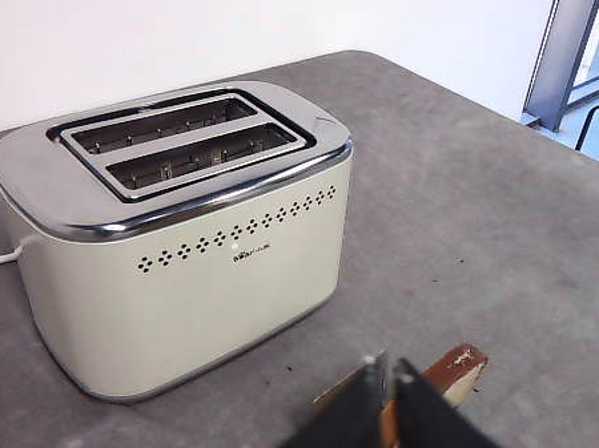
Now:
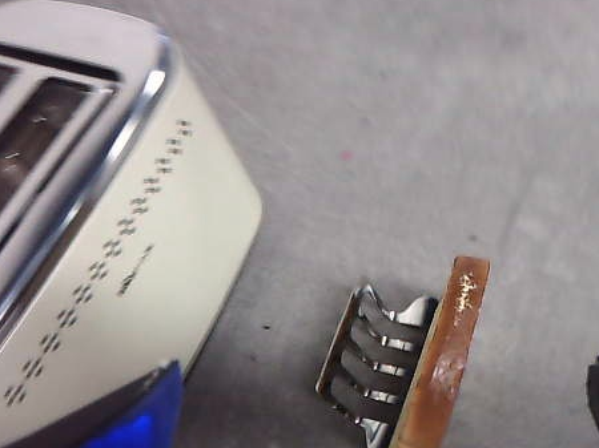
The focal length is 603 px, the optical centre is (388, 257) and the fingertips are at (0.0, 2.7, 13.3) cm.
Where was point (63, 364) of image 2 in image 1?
[180, 272]
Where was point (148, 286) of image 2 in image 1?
[250, 270]
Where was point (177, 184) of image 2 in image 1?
[305, 220]
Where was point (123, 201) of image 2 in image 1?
[274, 204]
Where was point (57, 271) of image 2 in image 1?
[214, 214]
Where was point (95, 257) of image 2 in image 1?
[240, 222]
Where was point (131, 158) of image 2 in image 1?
[294, 183]
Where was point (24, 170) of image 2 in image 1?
[222, 161]
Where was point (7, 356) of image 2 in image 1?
[159, 237]
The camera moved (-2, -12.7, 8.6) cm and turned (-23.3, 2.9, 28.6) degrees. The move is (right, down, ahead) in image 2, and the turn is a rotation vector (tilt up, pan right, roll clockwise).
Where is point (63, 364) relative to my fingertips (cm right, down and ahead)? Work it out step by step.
In image 1: (180, 272)
Lens distortion: small
With the camera's turn undone = (180, 272) rotated by (23.3, -2.9, -28.6) degrees = (110, 140)
Parallax in y = 140 − 364 = -224 px
Pixels from centre = 140 − 257 = -117 px
Depth = (focal length × move down − pixels from centre × move ahead) ÷ parallax = (603 × (-12.7) − (-117) × 8.6) ÷ (-224) = (-7658.1 − (-1006.2)) ÷ (-224) = -6651.9 ÷ (-224) = 29.7 cm
Right of the camera = (x − centre x) × depth ÷ focal length = (63 − 388) × 29.7 ÷ 603 = -16.0 cm
Down from the camera = (y − centre y) × depth ÷ focal length = (364 − 257) × 29.7 ÷ 603 = 5.3 cm
From the fingertips = (right, down, depth) − fingertips = (-16.0, 5.3, 29.7) − (0.0, 2.7, 13.3) = (-16.0, 2.6, 16.4) cm
Is that point where the fingertips would close? no
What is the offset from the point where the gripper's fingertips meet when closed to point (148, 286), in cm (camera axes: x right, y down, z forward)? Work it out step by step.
In image 1: (250, 270)
Lens distortion: small
With the camera's turn undone = (250, 270) rotated by (23.3, -2.9, -28.6) degrees = (172, 102)
Parallax in y = 102 − 286 = -184 px
Pixels from centre = 102 − 257 = -155 px
Depth = (focal length × move down − pixels from centre × move ahead) ÷ parallax = (603 × (-12.7) − (-155) × 8.6) ÷ (-184) = (-7658.1 − (-1333)) ÷ (-184) = -6325.1 ÷ (-184) = 34.4 cm
Right of the camera = (x − centre x) × depth ÷ focal length = (148 − 388) × 34.4 ÷ 603 = -13.7 cm
Down from the camera = (y − centre y) × depth ÷ focal length = (286 − 257) × 34.4 ÷ 603 = 1.7 cm
From the fingertips = (right, down, depth) − fingertips = (-13.7, 1.7, 34.4) − (0.0, 2.7, 13.3) = (-13.7, -1.0, 21.1) cm
Is that point where the fingertips would close? no
